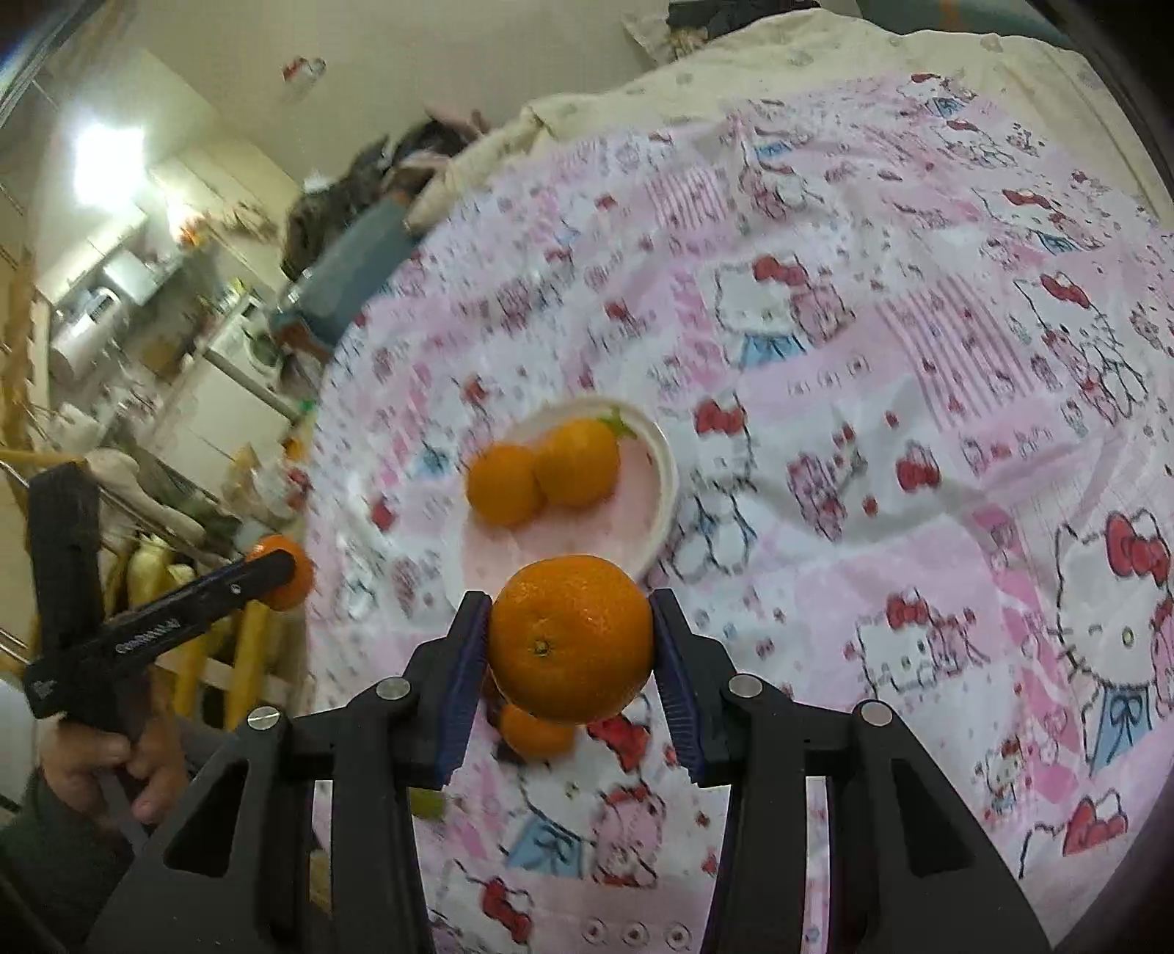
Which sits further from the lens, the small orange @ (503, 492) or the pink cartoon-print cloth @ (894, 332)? small orange
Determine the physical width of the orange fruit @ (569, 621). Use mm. 41
